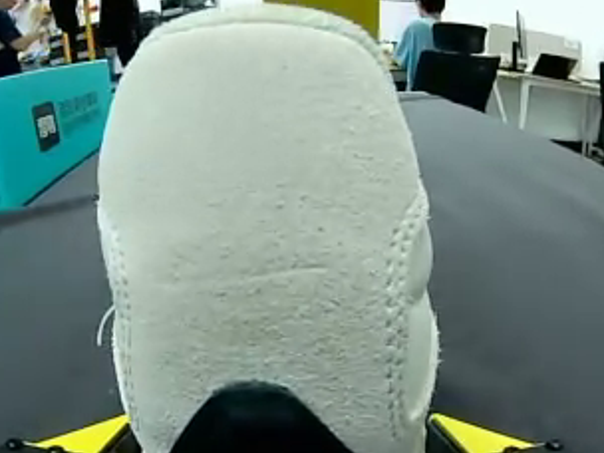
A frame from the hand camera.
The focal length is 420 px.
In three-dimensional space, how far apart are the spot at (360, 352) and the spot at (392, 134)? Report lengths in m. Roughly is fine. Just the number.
0.03

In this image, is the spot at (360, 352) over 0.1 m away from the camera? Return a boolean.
false

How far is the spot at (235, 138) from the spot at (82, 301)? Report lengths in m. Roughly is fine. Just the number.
0.19

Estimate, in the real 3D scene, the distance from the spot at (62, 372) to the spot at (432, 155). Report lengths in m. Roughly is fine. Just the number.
0.39

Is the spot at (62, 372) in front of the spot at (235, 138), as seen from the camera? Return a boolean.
false

